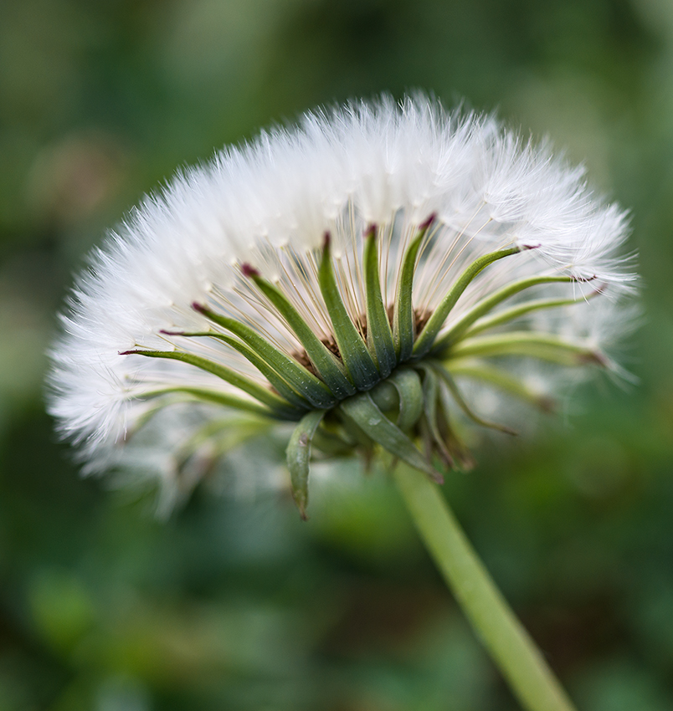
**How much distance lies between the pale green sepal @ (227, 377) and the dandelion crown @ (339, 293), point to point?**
Roughly 0.4 inches.

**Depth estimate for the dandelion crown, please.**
Roughly 3.3 inches.

